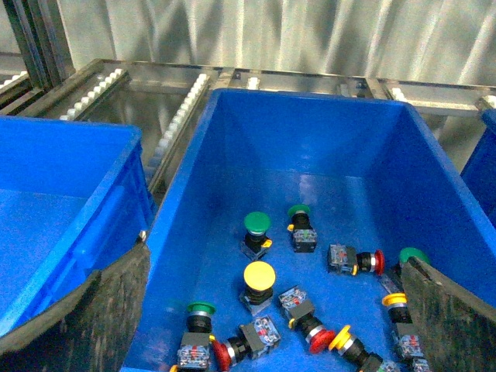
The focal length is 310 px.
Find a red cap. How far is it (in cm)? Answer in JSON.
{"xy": [321, 341], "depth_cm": 36.9}
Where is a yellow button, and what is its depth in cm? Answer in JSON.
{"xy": [259, 274], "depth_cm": 41.0}
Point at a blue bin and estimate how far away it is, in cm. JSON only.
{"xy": [76, 203], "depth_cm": 56.4}
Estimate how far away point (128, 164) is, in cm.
41.7
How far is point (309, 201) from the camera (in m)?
0.609
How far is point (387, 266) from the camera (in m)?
0.483
